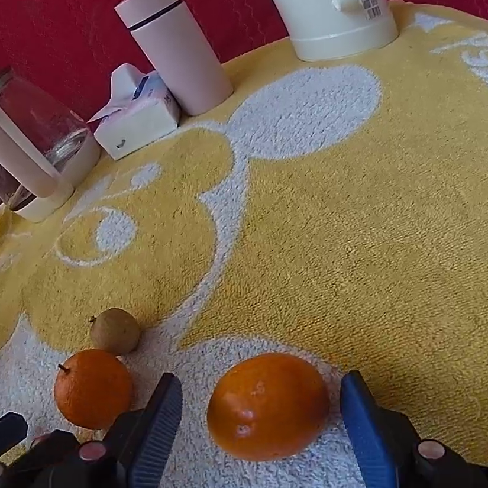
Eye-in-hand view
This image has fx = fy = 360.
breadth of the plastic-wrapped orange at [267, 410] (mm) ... 41
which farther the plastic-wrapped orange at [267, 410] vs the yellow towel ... yellow towel
